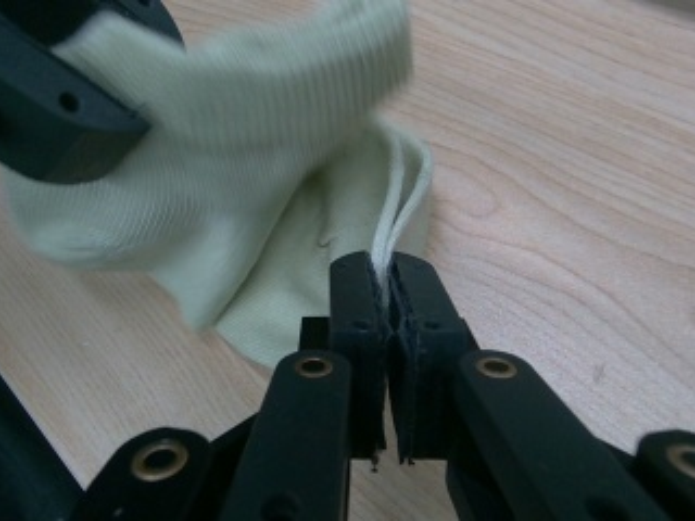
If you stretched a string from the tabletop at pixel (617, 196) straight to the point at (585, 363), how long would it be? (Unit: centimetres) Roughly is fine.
5
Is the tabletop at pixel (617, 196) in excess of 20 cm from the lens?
no
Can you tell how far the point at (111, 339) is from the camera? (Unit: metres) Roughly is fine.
0.14
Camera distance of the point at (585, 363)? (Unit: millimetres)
113
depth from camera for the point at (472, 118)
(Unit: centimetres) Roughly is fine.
14
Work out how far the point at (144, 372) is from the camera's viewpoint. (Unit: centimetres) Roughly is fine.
14
